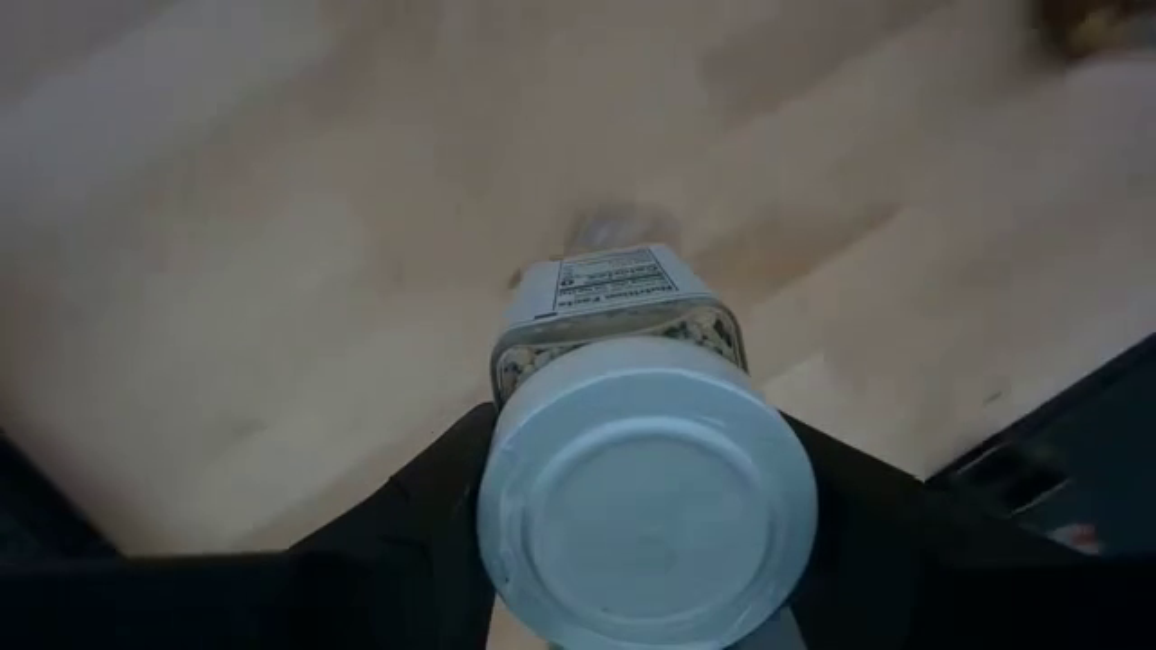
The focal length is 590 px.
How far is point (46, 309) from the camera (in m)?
0.270
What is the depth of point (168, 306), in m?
0.278
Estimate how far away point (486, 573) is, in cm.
7.7
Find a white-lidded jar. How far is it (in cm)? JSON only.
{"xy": [647, 511], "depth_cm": 7.9}
